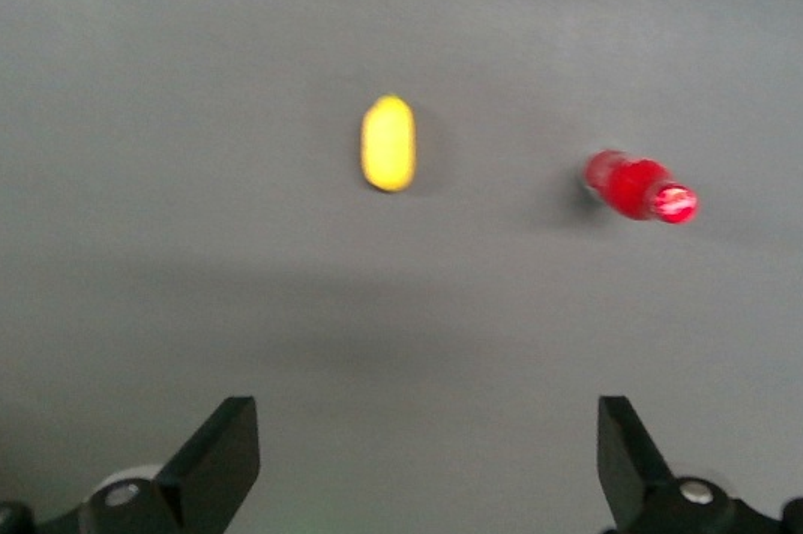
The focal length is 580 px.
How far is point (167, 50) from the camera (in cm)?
54.1
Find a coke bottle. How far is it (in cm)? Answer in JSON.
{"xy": [640, 186], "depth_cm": 43.2}
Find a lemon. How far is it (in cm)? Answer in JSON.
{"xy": [387, 143], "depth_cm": 51.4}
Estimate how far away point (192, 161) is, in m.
0.560
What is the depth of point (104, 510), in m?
0.092
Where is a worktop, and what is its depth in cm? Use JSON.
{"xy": [195, 29], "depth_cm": 53.9}
